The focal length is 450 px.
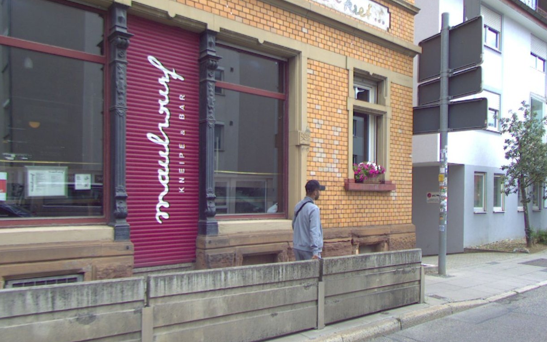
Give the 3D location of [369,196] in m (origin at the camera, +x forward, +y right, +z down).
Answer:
(8.46, 1.81, 0.48)

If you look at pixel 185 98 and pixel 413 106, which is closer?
pixel 185 98

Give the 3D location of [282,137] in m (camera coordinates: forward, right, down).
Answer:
(7.51, 0.15, -0.53)

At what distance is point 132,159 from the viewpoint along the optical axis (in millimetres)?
5686

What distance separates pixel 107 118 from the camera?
5.50 meters

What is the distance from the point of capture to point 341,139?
26.2 ft

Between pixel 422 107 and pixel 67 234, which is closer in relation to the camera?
pixel 67 234

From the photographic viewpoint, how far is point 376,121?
29.5 feet

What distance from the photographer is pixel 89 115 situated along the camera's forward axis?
6.27 m

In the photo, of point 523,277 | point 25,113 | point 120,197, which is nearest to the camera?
point 120,197

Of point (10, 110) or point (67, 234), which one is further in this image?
point (10, 110)

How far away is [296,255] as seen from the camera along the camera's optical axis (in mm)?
5869

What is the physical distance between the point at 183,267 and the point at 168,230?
554mm

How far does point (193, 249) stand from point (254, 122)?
6.92 m

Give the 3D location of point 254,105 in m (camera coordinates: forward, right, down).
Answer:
(11.76, -0.51, -1.63)

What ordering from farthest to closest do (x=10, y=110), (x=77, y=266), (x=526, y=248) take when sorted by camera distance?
(x=526, y=248), (x=10, y=110), (x=77, y=266)

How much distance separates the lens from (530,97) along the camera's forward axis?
60.2ft

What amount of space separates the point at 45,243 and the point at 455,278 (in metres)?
7.24

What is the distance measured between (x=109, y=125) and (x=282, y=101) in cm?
305

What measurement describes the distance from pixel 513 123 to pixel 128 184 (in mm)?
14155

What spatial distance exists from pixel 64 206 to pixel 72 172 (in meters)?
0.74

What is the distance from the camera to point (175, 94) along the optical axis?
6140mm

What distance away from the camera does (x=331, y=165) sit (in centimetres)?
782
